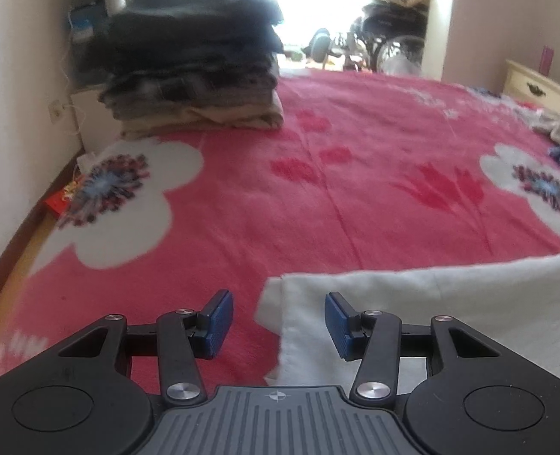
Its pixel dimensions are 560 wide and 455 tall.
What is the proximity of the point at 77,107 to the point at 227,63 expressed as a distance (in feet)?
3.955

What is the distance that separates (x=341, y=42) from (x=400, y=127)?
194.1 centimetres

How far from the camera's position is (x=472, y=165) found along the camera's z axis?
1.224 ft

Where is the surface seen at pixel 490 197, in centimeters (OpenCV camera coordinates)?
(24.8, -3.5, 31.7)

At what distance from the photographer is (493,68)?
1.362 m

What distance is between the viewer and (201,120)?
39.5 cm

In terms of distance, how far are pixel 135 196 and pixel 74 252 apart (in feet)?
0.271

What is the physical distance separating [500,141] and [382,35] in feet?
5.843

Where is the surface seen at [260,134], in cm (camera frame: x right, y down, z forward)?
(-2.5, -11.8, 39.6)

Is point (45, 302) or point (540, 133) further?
point (540, 133)

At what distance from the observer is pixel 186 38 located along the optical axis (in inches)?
12.57

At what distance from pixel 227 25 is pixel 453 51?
1647 millimetres

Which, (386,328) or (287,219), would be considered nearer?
(386,328)

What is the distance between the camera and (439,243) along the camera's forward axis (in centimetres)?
25.5

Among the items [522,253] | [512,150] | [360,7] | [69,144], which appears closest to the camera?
[522,253]

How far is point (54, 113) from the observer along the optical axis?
102.2cm

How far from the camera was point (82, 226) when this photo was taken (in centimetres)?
26.5

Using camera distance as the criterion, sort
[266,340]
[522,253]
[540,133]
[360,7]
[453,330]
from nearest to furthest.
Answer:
[453,330]
[266,340]
[522,253]
[540,133]
[360,7]

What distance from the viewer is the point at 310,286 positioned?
0.585ft

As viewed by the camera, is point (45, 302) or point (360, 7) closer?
point (45, 302)

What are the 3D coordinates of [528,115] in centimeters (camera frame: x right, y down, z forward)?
(61.5, -27.3, 57.5)

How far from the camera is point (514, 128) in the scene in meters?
0.523

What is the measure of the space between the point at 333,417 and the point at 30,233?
4.140ft
